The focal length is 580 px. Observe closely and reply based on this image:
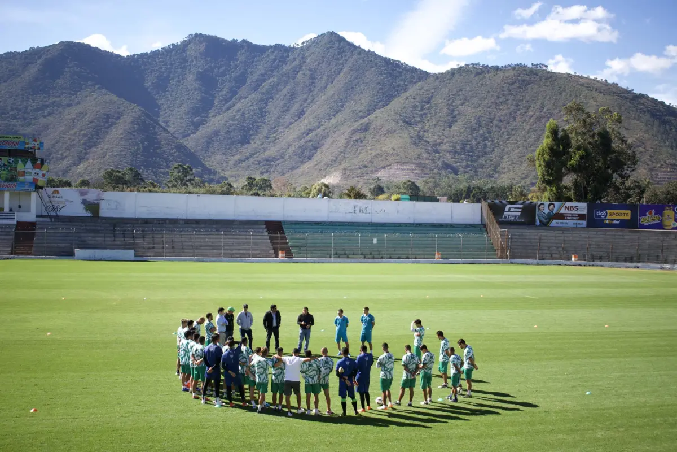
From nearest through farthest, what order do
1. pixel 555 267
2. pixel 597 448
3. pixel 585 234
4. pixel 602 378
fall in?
pixel 597 448
pixel 602 378
pixel 555 267
pixel 585 234

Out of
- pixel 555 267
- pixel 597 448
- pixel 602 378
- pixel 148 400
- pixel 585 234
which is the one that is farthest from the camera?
pixel 585 234

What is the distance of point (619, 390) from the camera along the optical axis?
46.6ft

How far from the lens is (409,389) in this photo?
13.1 meters

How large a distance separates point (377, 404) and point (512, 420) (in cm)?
288

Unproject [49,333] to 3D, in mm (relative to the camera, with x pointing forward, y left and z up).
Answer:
(18703, 9244, -3436)

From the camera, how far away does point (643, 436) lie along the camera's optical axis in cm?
1125

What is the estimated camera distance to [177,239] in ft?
171

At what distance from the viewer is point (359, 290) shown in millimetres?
31484

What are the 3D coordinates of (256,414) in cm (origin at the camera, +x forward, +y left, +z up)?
(1217, 170, -393)

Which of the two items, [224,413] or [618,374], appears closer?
[224,413]

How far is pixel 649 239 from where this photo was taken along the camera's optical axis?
58125 mm

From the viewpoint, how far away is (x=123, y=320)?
843 inches

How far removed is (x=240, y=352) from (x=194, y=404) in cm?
143

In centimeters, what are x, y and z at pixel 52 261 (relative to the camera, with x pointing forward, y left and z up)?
(4469, 2183, -269)

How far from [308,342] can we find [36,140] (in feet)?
153

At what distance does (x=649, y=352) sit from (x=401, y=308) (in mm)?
10075

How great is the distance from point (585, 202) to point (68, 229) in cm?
5502

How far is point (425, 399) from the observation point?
13.3 metres

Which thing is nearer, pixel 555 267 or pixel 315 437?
pixel 315 437

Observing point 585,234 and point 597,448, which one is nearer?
point 597,448

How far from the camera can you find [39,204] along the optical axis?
180 ft

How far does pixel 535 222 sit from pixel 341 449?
55.9 metres
